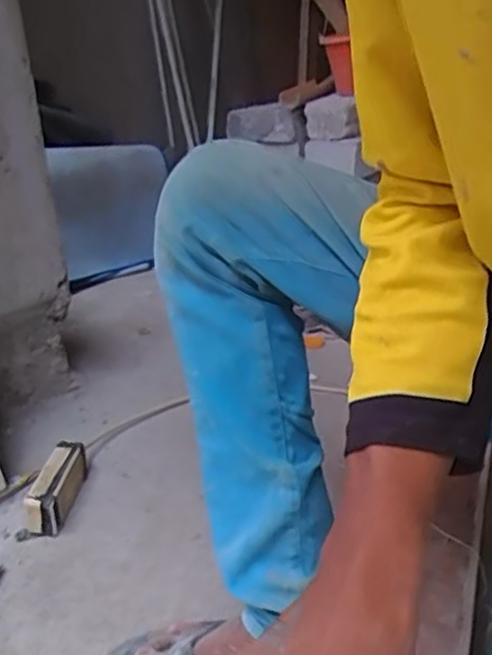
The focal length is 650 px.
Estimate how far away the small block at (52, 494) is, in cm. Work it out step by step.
Endpoints: (78, 442), (32, 535)
Physical span: about 14.4 cm
Span in pixels = sqrt((78 - 32)^2 + (535 - 442)^2) = 104 px
Distance = focal length * physical span / span in pixels = 650 * 14.4 / 104 = 90.0 cm
